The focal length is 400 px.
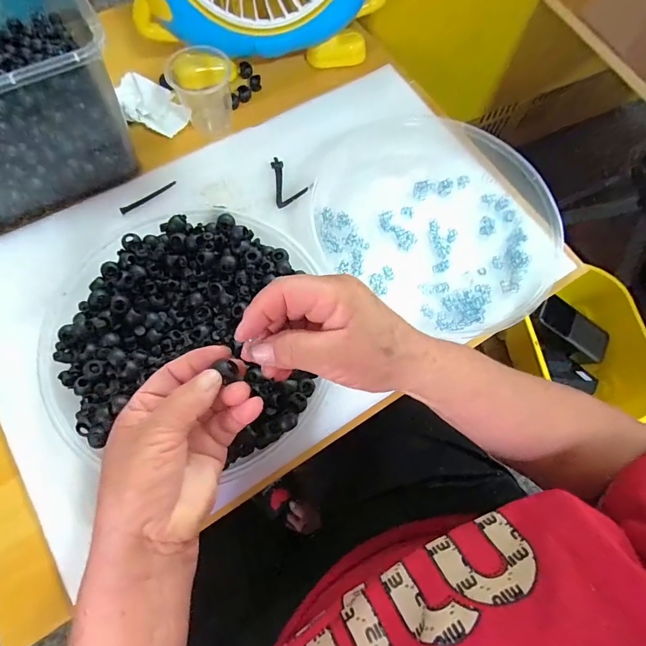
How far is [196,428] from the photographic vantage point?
9.77 inches

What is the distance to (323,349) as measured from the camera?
221 mm

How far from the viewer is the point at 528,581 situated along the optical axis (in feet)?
0.629

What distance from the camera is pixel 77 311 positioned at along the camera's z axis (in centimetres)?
33.3

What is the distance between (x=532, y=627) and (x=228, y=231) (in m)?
0.331

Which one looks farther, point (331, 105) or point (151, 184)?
point (331, 105)

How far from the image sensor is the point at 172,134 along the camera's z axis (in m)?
0.456

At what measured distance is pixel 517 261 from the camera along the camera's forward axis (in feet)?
1.304

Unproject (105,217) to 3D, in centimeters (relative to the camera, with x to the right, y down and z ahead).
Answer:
(-21.7, -10.6, 39.5)

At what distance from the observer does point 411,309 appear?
0.373m

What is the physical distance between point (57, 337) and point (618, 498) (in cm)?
43.0

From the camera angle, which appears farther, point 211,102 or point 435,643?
point 211,102

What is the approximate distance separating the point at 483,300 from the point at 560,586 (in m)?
0.249

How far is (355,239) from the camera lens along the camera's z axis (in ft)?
1.299

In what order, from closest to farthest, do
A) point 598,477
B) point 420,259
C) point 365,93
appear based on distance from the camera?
point 598,477, point 420,259, point 365,93

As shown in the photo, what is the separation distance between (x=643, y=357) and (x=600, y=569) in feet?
1.864

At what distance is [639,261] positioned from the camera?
3.343 feet

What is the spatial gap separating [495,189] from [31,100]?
49.4cm

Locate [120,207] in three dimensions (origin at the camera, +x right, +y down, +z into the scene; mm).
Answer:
(-205, -116, 400)

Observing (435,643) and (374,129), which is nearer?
(435,643)

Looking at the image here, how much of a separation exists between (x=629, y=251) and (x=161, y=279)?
115.9 centimetres

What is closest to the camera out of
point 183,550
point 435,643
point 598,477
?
point 435,643

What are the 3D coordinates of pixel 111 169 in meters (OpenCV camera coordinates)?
(-0.217, -0.157, 0.406)
